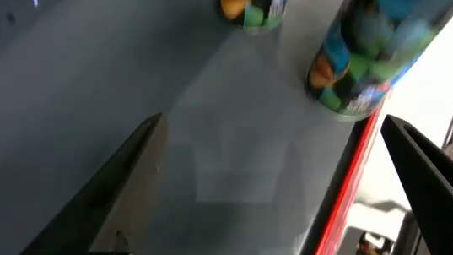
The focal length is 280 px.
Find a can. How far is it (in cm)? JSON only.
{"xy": [396, 11], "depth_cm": 13.9}
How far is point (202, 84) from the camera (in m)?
0.22
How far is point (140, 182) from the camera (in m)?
0.09
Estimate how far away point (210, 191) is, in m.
0.18
